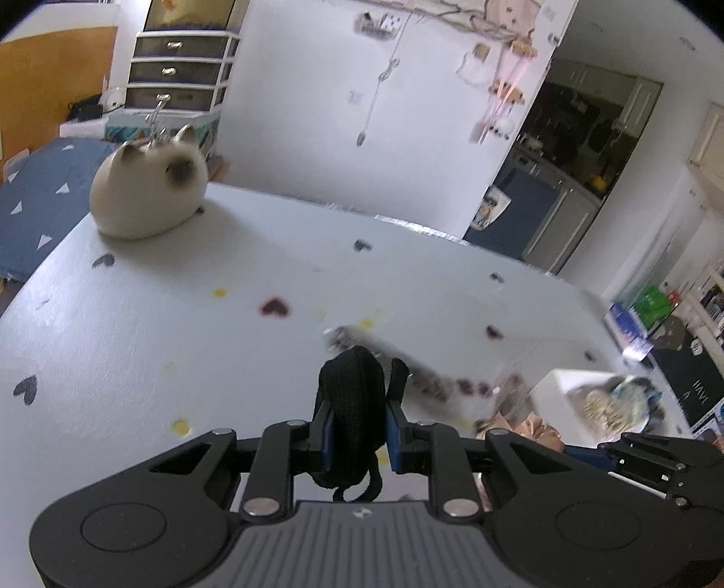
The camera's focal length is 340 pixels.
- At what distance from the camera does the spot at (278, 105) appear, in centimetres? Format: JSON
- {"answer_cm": 102.4}
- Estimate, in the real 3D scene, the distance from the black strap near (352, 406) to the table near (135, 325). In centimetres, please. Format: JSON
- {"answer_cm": 25.1}
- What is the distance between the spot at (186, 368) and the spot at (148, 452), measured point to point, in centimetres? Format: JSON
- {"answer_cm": 8.3}
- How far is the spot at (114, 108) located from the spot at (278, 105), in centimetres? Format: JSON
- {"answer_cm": 60.8}
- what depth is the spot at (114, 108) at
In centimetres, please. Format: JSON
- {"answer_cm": 69.6}
